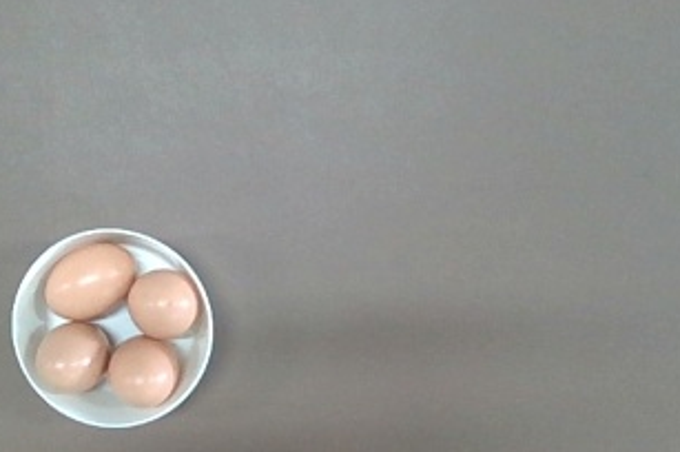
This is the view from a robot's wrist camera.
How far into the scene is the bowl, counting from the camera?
52.1 centimeters

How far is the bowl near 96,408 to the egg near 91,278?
8.0 centimeters

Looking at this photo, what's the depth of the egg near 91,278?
50.7 centimeters

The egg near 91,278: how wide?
5.8 centimeters

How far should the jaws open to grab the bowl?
12.0 centimeters

